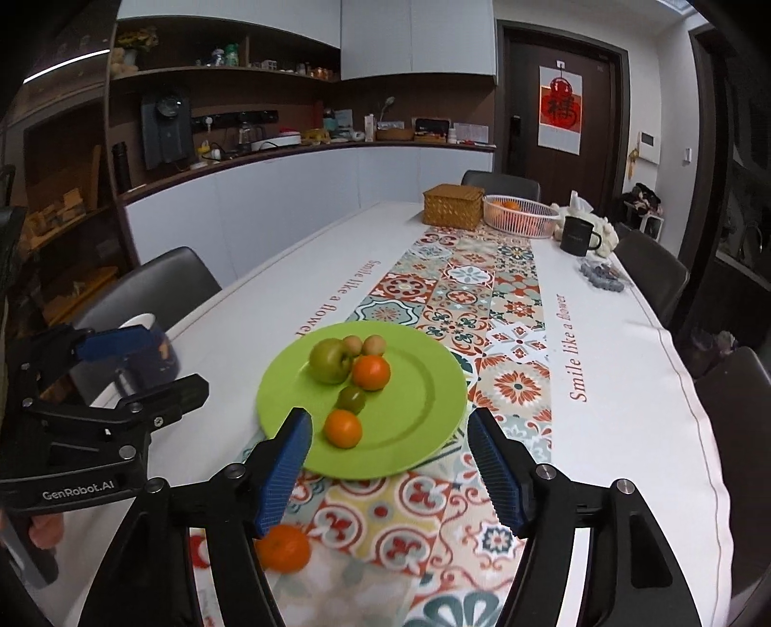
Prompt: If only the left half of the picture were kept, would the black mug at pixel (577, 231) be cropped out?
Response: Yes

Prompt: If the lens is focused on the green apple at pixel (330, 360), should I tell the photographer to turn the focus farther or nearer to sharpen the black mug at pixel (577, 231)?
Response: Farther

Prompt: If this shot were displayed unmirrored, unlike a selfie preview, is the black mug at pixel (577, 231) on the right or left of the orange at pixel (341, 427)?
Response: Right

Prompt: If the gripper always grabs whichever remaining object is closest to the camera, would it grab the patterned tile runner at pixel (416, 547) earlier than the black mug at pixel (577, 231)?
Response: Yes

